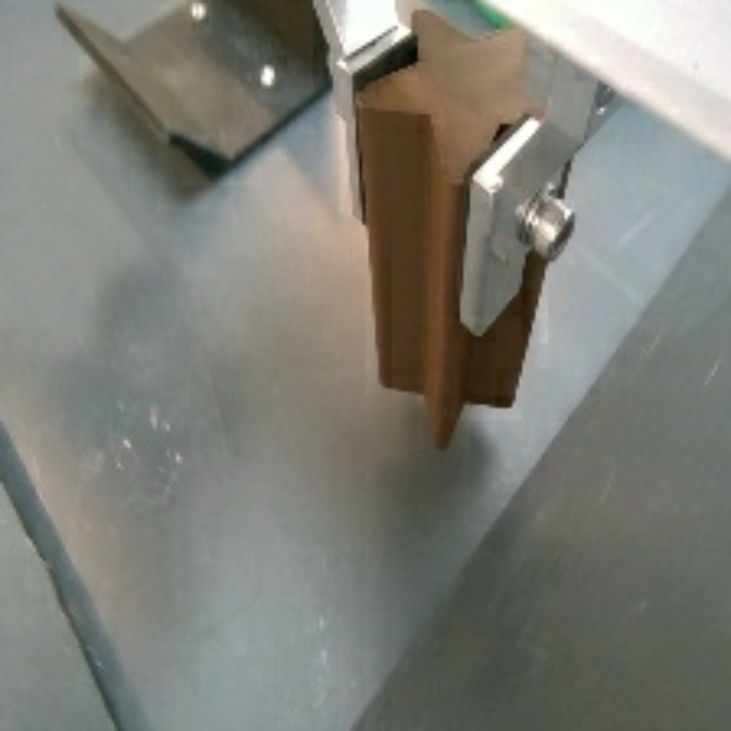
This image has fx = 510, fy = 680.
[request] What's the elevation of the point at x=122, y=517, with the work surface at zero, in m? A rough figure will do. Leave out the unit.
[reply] 0.00
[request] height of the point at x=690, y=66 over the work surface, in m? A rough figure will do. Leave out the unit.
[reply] 0.16
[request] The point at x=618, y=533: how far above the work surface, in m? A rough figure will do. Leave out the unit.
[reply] 0.05
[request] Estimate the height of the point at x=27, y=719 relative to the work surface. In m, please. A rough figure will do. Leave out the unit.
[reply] 0.02
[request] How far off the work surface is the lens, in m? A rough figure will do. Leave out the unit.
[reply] 0.20
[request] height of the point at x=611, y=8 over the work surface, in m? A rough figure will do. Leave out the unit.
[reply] 0.16
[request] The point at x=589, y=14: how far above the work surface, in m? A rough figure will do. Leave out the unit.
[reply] 0.16
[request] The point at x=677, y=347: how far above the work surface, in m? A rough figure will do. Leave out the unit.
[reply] 0.03
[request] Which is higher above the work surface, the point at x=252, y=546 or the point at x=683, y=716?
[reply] point at x=683, y=716
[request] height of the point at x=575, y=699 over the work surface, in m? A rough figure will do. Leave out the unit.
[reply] 0.06
